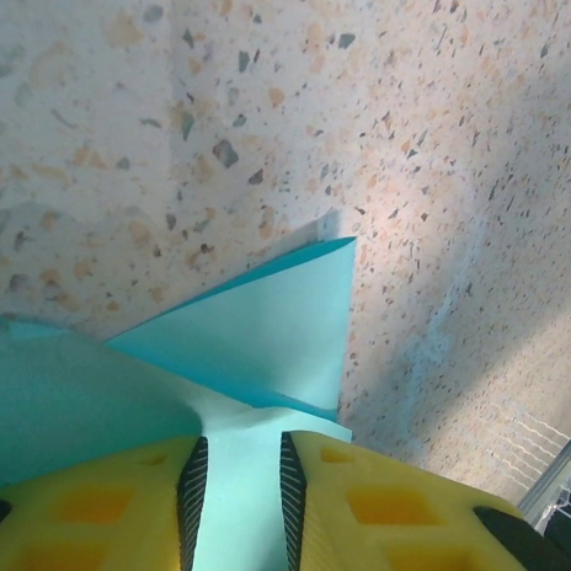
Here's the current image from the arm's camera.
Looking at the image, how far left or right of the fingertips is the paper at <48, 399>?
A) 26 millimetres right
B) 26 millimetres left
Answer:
B
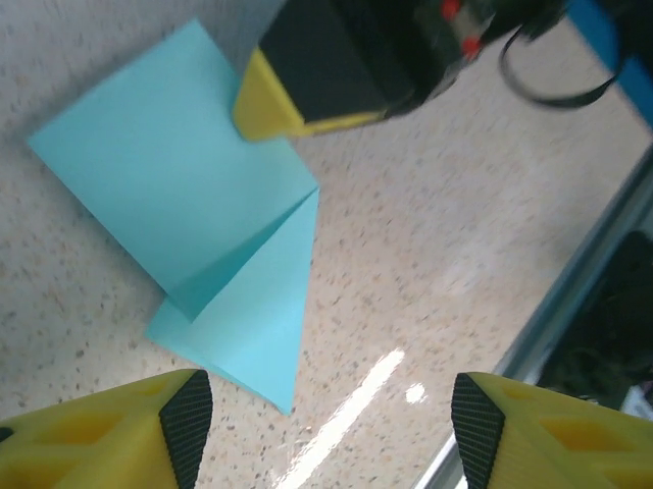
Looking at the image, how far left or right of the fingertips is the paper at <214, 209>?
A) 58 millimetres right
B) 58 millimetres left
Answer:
B
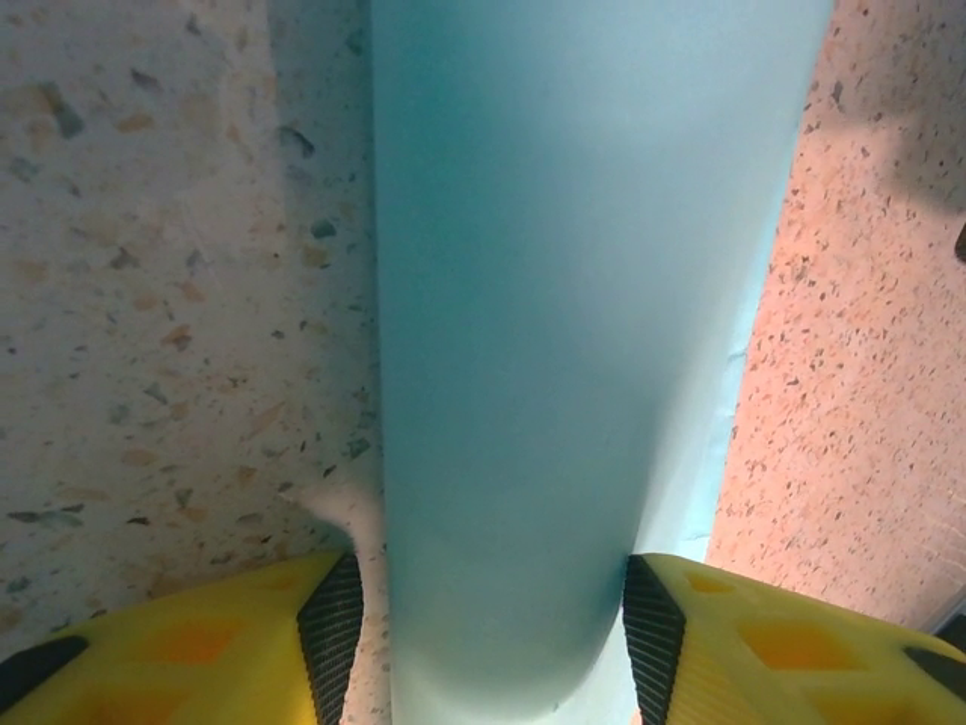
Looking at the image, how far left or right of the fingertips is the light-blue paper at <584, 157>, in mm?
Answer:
10 millimetres right.
